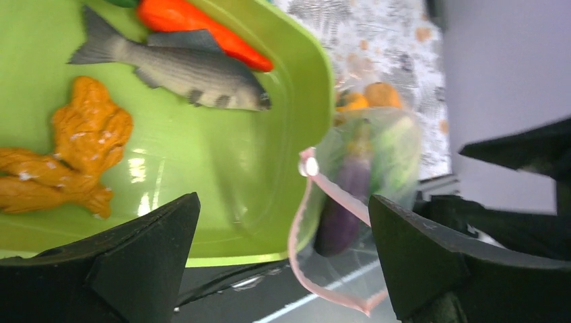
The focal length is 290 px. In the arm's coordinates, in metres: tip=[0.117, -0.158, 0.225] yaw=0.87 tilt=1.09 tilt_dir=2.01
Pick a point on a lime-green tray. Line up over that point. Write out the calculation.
Lime-green tray: at (203, 167)
Spot straight below the gripper: (162, 190)
Error right in the picture ≈ 0.046 m
Error up in the picture ≈ 0.026 m
Picture right, in the arm's axes = (cos(yaw), sin(yaw)) = (cos(0.87), sin(0.87)) = (0.645, 0.764)
Picture up, in the arm's axes = (-sin(yaw), cos(yaw)) = (-0.764, 0.645)
Move = error right × picture right + error up × picture up = 0.046 × (0.645, 0.764) + 0.026 × (-0.764, 0.645) = (0.010, 0.052) m
Goal = tip + move = (0.117, -0.158) + (0.010, 0.052) = (0.127, -0.106) m
Distance to move = √(0.010² + 0.052²) = 0.053 m
Lined up already (within 0.02 m)? 0.053 ≥ 0.02, so no
